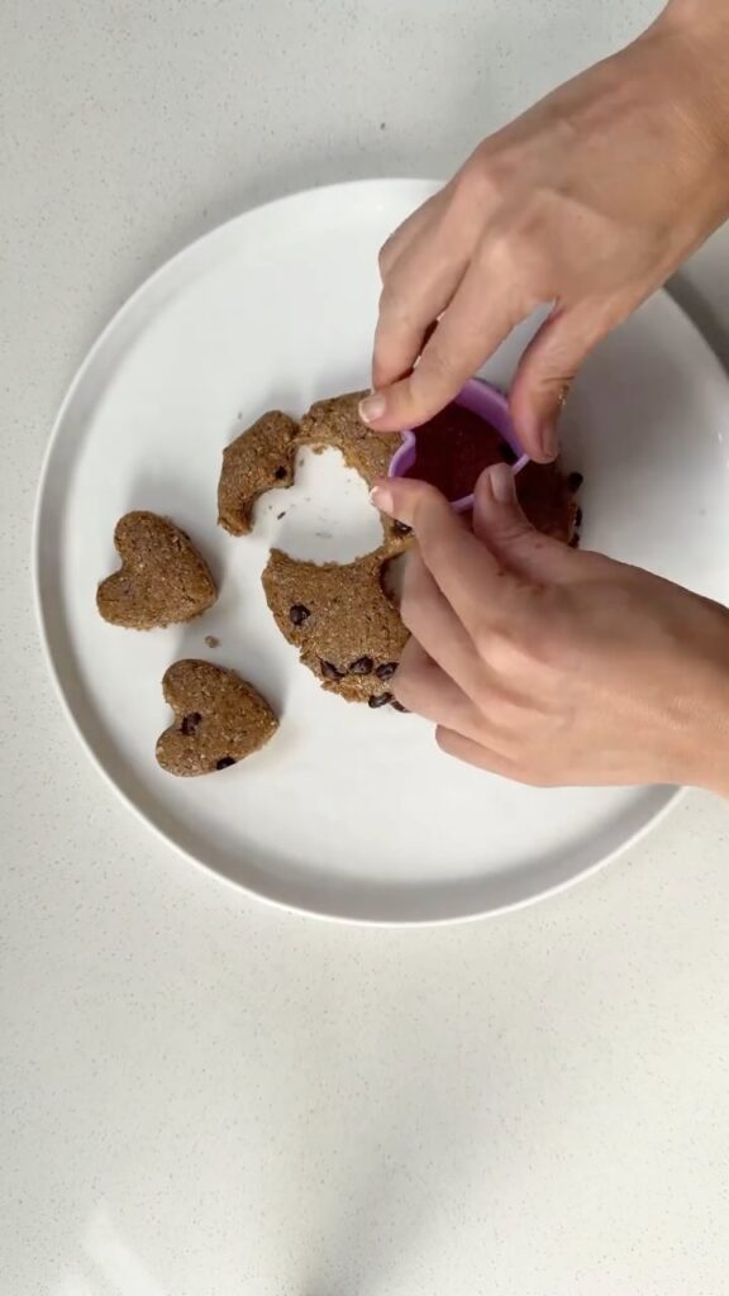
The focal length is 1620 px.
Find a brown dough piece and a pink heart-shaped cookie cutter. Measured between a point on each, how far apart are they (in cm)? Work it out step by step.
Brown dough piece: at (339, 623), depth ≈ 55.8 cm
Pink heart-shaped cookie cutter: at (477, 406), depth ≈ 54.7 cm
Offset in the image plane ≈ 8.7 cm
Depth offset = 55.8 - 54.7 = 1.1 cm
Distance = √(offset in the image plane² + depth offset²) = √(8.7² + 1.1²) = 8.8 cm
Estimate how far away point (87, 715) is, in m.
0.570
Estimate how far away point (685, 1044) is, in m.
0.563
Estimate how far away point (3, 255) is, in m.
0.599
